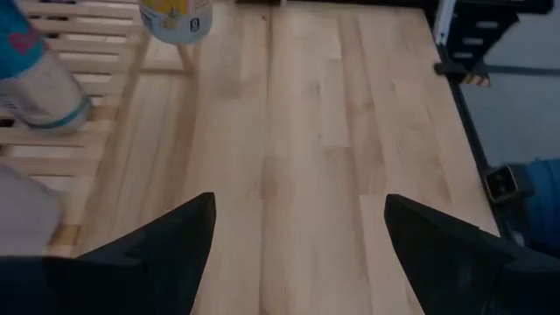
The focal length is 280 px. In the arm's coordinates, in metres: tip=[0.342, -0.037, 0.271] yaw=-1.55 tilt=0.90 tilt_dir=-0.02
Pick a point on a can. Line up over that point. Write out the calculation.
Can: pixel (45, 100)
Going straight down, the gripper lands at: (279, 294)
Gap right in the image: about -0.182 m
Gap up in the image: about 0.105 m
Image right, in the arm's axes = (cos(yaw), sin(yaw)) = (cos(-1.55), sin(-1.55)) = (0.021, -1.000)
Image up, in the arm's axes = (-sin(yaw), cos(yaw)) = (1.000, 0.021)
Move = gap right * image right + gap up * image up = -0.182 * (0.021, -1.000) + 0.105 * (1.000, 0.021) = (0.101, 0.184) m
Goal = tip + move = (0.342, -0.037) + (0.101, 0.184) = (0.443, 0.147) m
Distance to move = sqrt(0.101^2 + 0.184^2) = 0.210 m
Lined up to begin with (within 0.02 m)? 0.210 >= 0.02, so no
